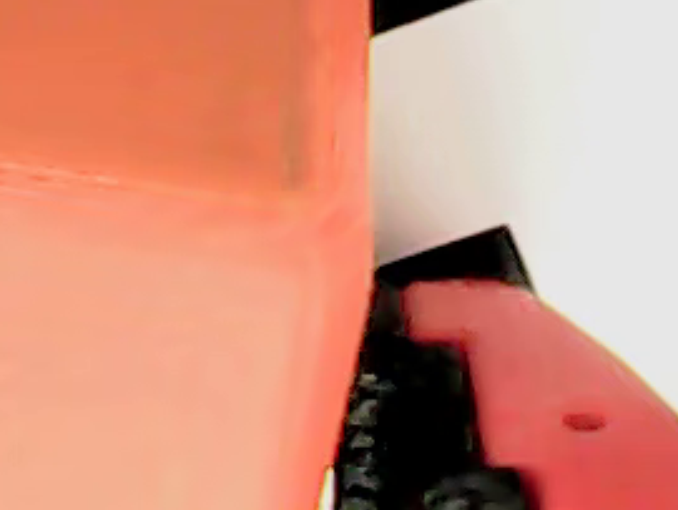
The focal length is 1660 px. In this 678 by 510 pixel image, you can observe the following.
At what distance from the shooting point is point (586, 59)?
0.063 m

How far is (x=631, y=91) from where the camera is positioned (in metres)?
0.063

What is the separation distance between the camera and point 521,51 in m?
0.063

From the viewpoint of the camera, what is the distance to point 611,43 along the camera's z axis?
0.205 ft
